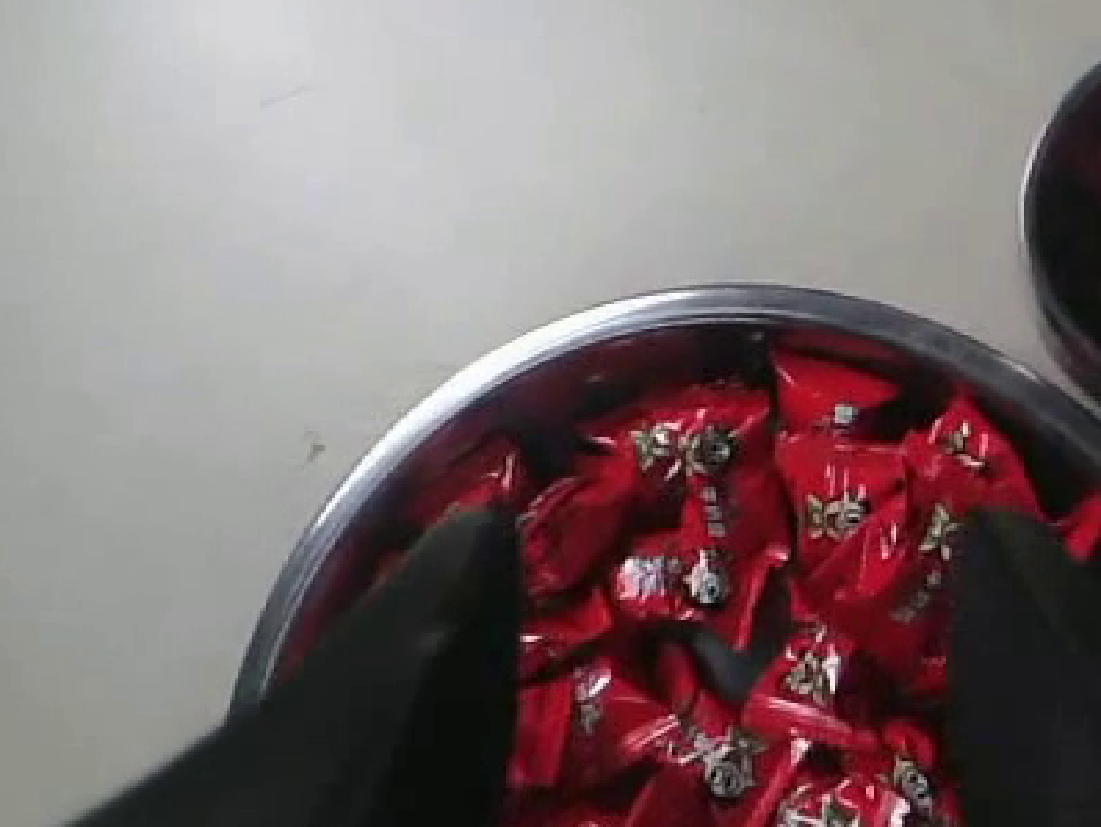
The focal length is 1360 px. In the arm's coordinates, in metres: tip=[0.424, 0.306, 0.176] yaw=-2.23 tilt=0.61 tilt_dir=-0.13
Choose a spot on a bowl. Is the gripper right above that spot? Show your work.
Bowl: at (692, 311)
Spot straight below the gripper: (1016, 526)
Offset right in the picture ≈ -0.063 m
Offset up in the picture ≈ 0.046 m
Picture right, in the arm's axes = (cos(yaw), sin(yaw)) = (cos(-2.23), sin(-2.23)) = (-0.612, -0.790)
Picture up, in the arm's axes = (-sin(yaw), cos(yaw)) = (0.790, -0.612)
Move = offset right × picture right + offset up × picture up = -0.063 × (-0.612, -0.790) + 0.046 × (0.790, -0.612) = (0.075, 0.022) m
Target = tip + move = (0.424, 0.306) + (0.075, 0.022) = (0.499, 0.328) m
Length of the move = √(0.075² + 0.022²) = 0.078 m
Lined up (within 0.02 m)? 0.078 ≥ 0.02, so no
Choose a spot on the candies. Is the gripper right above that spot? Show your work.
Candies: at (748, 742)
Spot straight below the gripper: (1016, 526)
Offset right in the picture ≈ -0.055 m
Offset up in the picture ≈ -0.045 m
Picture right, in the arm's axes = (cos(yaw), sin(yaw)) = (cos(-2.23), sin(-2.23)) = (-0.612, -0.790)
Picture up, in the arm's axes = (-sin(yaw), cos(yaw)) = (0.790, -0.612)
Move = offset right × picture right + offset up × picture up = -0.055 × (-0.612, -0.790) + (-0.045) × (0.790, -0.612) = (-0.002, 0.071) m
Target = tip + move = (0.424, 0.306) + (-0.002, 0.071) = (0.422, 0.377) m
Length of the move = √((-0.002)² + 0.071²) = 0.071 m
Lined up (within 0.02 m)? 0.071 ≥ 0.02, so no
